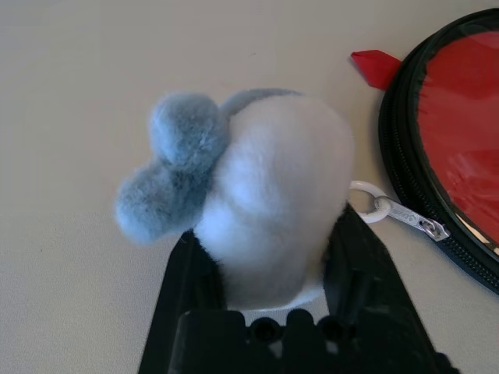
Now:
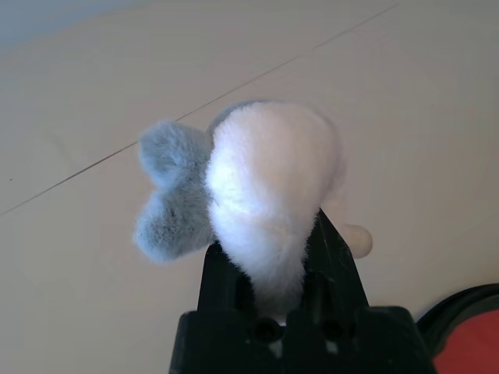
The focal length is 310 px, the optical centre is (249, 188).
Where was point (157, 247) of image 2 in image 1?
moved
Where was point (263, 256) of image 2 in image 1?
moved
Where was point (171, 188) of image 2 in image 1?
moved
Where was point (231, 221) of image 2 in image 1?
moved
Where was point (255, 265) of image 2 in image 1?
moved
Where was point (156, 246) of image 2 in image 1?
moved
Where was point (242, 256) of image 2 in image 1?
moved
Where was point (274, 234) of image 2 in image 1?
moved
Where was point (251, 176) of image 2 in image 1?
moved
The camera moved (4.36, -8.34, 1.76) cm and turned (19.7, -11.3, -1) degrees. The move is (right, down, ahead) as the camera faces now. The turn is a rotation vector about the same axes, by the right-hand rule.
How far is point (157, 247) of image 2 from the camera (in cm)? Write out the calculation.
Same point in image 1: it moved, so can't triangulate
Estimated depth ≈ 8.9 cm
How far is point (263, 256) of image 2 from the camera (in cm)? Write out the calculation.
Same point in image 1: it moved, so can't triangulate
Estimated depth ≈ 8.7 cm
